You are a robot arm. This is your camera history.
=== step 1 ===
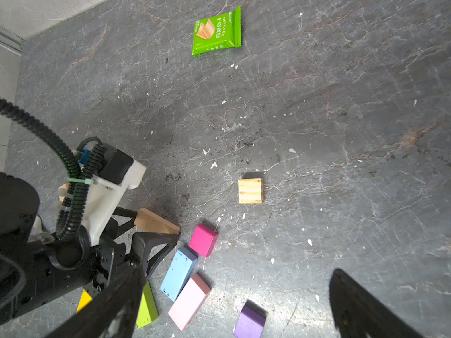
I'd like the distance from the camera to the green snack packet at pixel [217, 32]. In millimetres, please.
~286 mm
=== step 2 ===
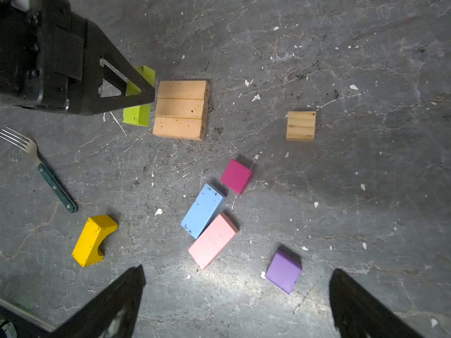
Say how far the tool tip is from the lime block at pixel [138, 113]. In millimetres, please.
~193 mm
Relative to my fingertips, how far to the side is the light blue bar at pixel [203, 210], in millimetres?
left by 39 mm
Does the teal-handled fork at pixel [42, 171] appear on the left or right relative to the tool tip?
left
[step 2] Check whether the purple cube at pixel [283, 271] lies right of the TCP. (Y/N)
Y
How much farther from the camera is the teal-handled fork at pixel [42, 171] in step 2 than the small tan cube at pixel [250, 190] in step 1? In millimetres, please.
91 mm
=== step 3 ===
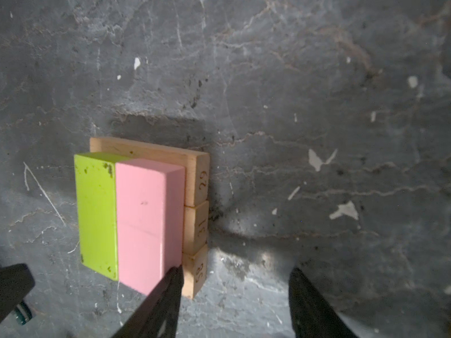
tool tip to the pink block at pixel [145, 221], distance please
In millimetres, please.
~49 mm
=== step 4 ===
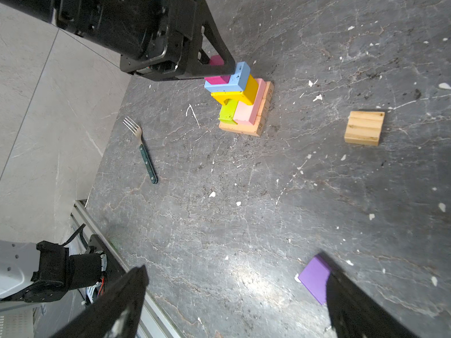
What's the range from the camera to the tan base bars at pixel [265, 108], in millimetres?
~274 mm
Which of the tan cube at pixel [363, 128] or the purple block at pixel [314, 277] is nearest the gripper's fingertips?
the purple block
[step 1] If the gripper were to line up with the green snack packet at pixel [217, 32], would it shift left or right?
left
